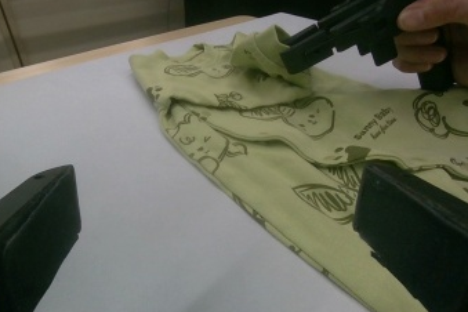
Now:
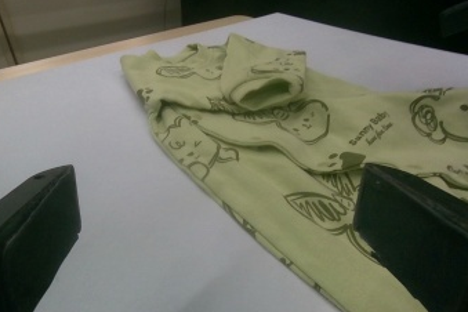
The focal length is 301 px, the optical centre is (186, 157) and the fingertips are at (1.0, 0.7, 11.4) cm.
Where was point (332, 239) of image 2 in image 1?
[339, 228]
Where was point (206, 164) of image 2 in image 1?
[216, 159]
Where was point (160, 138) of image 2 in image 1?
[171, 134]
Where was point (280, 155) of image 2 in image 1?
[288, 149]
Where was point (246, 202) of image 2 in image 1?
[255, 193]
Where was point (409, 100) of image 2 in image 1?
[412, 96]
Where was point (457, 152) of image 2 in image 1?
[460, 146]
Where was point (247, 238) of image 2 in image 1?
[257, 227]
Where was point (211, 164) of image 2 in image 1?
[221, 159]
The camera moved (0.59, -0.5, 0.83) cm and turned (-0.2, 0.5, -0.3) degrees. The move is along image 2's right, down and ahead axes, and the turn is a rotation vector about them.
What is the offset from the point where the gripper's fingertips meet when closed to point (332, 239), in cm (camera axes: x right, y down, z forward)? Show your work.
Match in image 1: (339, 228)
Lens distortion: small
Without the rotation = (339, 228) rotated by (0.2, -0.5, 0.3) degrees = (335, 227)
Parallax in y = 227 − 239 = -12 px
Pixels from centre = 227 − 157 = 70 px
Depth = (focal length × move down − pixels from centre × move ahead) ÷ parallax = (301 × (-0.5) − 70 × 0.83) ÷ (-12) = (-150.5 − 58.1) ÷ (-12) = -208.6 ÷ (-12) = 17.4 cm
Right of the camera = (x − centre x) × depth ÷ focal length = (332 − 186) × 17.4 ÷ 301 = 8.4 cm
Down from the camera = (y − centre y) × depth ÷ focal length = (239 − 157) × 17.4 ÷ 301 = 4.7 cm
From the fingertips = (right, down, depth) − fingertips = (8.4, 4.7, 17.4) − (1.0, 0.7, 11.4) = (7.4, 4.0, 6.0) cm
If I closed now, would that point be between the fingertips? no
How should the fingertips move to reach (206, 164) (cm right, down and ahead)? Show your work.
Match in image 1: (216, 159)
Lens distortion: small
Without the rotation = (216, 159) rotated by (0.2, -0.5, 0.3) degrees = (213, 158)
Parallax in x = 213 − 206 = 7 px, too small to triangulate
Depth by eye ≈ 22.4 cm
Right of the camera = (x − centre x) × depth ÷ focal length = (206 − 186) × 22.4 ÷ 301 = 1.5 cm
Down from the camera = (y − centre y) × depth ÷ focal length = (164 − 157) × 22.4 ÷ 301 = 0.5 cm
From the fingertips = (right, down, depth) − fingertips = (1.5, 0.5, 22.4) − (1.0, 0.7, 11.4) = (0.5, -0.2, 11.0) cm
If I closed now, would that point be between the fingertips? no
